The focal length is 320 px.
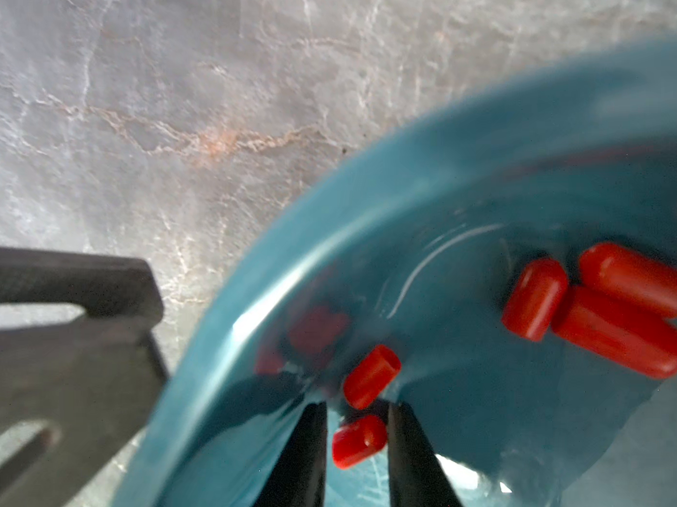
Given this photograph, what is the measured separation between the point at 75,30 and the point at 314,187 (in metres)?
0.108

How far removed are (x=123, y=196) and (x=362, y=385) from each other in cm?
10.7

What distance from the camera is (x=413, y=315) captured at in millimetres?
90

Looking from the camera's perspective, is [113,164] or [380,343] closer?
[380,343]

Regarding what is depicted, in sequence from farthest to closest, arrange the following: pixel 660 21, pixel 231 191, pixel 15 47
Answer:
pixel 15 47
pixel 231 191
pixel 660 21

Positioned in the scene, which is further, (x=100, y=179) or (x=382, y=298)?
(x=100, y=179)

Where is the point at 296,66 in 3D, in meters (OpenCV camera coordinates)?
(-0.012, -0.051, 0.093)

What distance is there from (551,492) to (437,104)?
0.101 m

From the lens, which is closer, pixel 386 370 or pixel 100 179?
pixel 386 370

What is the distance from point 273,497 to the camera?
67mm

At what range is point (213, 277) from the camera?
0.115 m

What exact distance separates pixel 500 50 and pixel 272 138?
0.212 feet

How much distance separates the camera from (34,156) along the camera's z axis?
0.137 metres

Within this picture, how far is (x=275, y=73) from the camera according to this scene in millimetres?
95

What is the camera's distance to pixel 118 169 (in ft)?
0.402

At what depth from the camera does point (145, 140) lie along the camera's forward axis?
11.6cm

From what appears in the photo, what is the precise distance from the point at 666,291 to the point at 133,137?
0.158m

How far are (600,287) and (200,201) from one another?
11.5 cm

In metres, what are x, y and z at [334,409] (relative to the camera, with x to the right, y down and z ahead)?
(-0.001, 0.045, 0.102)

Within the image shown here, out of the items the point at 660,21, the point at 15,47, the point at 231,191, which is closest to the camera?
the point at 660,21

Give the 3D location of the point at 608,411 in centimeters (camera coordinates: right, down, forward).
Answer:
(6.6, 3.6, 7.8)

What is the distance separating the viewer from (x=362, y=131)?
89 mm

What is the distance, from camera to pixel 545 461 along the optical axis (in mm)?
85
